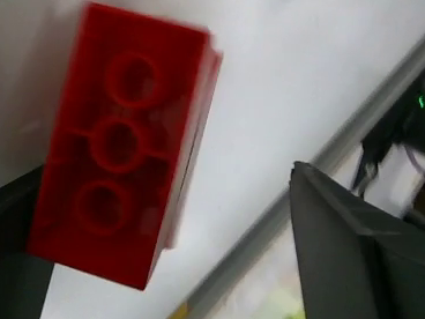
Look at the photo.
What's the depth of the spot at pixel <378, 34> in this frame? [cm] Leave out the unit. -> 32.2
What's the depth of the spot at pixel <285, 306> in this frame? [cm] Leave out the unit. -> 53.3
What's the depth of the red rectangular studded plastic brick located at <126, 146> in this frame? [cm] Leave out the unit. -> 11.2
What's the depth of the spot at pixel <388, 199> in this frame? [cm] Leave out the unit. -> 72.9
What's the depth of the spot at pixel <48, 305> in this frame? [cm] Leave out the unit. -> 18.1
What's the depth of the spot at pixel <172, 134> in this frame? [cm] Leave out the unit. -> 10.8
